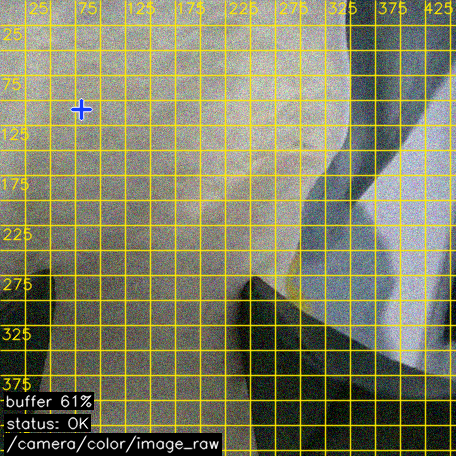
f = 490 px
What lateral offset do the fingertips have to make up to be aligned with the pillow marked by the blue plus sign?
left by 1.9 cm

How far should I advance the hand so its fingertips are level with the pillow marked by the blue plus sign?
about 3.0 cm

